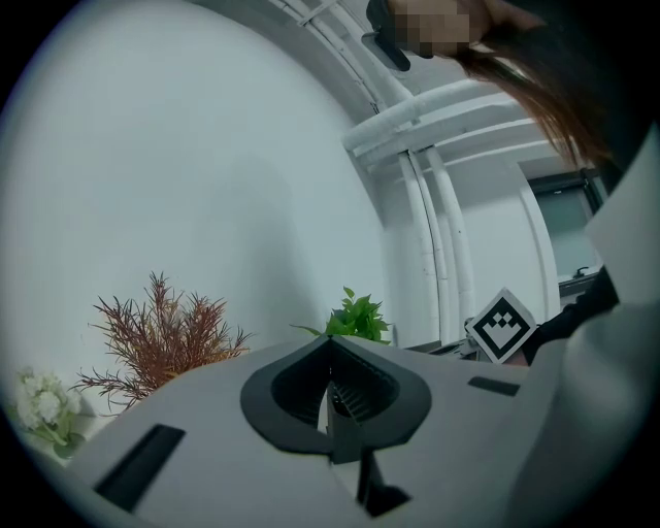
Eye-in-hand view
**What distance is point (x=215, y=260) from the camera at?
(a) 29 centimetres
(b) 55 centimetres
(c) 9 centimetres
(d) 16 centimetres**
(a)

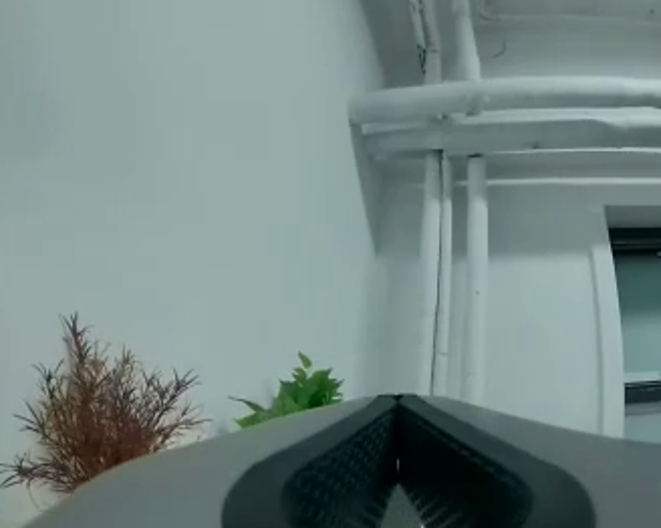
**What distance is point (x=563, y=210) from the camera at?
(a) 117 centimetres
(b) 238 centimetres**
(a)

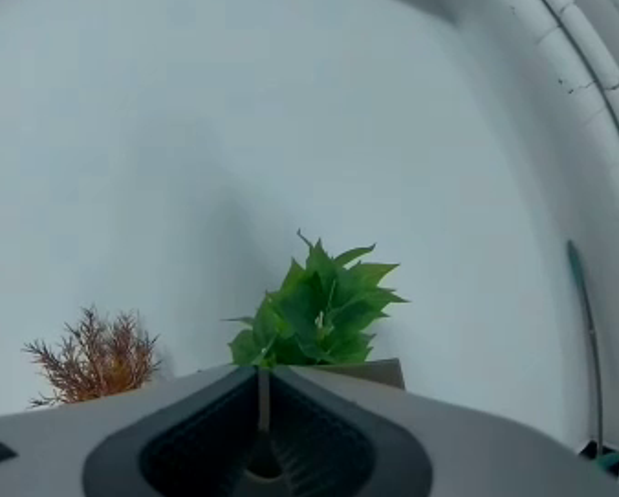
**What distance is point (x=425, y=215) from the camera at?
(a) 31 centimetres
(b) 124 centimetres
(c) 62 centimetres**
(c)

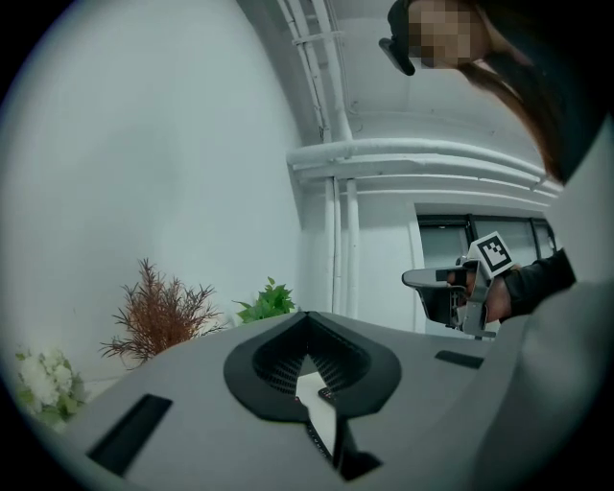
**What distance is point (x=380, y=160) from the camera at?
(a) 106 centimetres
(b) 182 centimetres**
(a)

